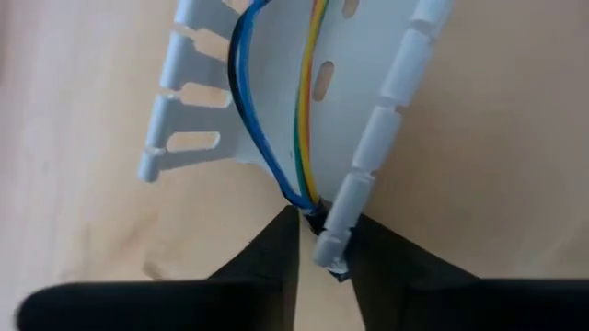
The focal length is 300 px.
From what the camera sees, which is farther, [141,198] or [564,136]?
[141,198]

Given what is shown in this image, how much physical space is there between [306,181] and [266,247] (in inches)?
1.36

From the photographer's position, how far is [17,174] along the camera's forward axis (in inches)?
5.71

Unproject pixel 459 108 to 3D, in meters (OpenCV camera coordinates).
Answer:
(0.050, -0.018, 0.090)

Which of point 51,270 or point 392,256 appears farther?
point 51,270

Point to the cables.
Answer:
[259, 140]

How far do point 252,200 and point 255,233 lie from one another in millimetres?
13

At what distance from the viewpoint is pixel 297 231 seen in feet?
0.269

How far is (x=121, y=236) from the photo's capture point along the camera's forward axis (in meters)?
0.133

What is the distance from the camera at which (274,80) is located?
0.099m

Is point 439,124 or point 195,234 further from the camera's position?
point 195,234

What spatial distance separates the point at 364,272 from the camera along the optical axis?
0.264ft

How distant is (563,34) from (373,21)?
51 mm

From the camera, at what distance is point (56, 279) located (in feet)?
0.488

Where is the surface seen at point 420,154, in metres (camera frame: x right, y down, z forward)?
(0.039, -0.004, 0.095)

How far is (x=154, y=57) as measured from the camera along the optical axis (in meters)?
0.115

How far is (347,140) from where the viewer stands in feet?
0.315

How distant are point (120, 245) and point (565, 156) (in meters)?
0.169
